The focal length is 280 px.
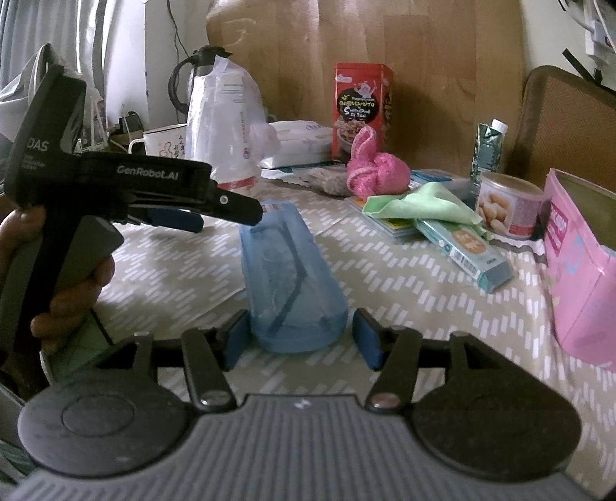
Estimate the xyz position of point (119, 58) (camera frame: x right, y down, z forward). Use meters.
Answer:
(-0.623, -0.650, 0.668)

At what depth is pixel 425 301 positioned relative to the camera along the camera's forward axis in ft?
0.560

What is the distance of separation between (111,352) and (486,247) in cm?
24.9

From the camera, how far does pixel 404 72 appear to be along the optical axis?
435mm

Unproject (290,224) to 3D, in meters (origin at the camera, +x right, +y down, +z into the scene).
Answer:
(-0.006, -0.014, 0.176)

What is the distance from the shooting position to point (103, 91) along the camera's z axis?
2.574ft

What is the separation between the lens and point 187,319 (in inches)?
6.51

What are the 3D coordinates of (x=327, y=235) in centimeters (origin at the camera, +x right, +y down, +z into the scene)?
(2.3, -1.1, 25.2)

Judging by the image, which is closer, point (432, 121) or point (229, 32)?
point (432, 121)

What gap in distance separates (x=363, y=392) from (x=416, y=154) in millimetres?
487

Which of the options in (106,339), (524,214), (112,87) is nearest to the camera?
(106,339)

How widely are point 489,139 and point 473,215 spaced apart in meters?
0.216

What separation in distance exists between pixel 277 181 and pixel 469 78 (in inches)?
15.09

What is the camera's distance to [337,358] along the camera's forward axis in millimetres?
137

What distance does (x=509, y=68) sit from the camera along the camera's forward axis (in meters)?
0.314

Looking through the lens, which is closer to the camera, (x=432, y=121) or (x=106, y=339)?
(x=106, y=339)

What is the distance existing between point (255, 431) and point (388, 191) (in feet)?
0.829

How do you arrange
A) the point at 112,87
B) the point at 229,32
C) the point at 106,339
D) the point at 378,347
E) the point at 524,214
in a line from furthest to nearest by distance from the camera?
the point at 112,87 > the point at 229,32 > the point at 524,214 > the point at 106,339 > the point at 378,347

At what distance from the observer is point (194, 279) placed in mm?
200

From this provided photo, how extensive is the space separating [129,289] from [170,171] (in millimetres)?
116

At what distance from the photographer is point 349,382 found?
126mm

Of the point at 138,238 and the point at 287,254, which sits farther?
the point at 138,238

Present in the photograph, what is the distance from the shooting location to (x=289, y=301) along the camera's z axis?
0.124m
